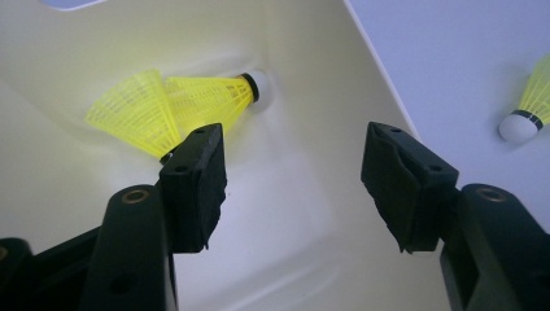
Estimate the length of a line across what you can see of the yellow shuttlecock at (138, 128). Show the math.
True span: about 5.4 cm
Endpoints: (117, 85), (152, 155)
Apparent span = sqrt((152 - 117)^2 + (155 - 85)^2) = 78 px
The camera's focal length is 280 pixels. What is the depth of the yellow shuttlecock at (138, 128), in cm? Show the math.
Depth = focal length * true span / apparent span = 280 * 5.4 / 78 = 19.4 cm
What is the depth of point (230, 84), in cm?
21.8
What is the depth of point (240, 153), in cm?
24.6
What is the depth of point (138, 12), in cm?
18.8
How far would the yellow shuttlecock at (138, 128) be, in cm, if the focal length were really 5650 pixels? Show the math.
Depth = focal length * true span / apparent span = 5650 * 5.4 / 78 = 391.2 cm
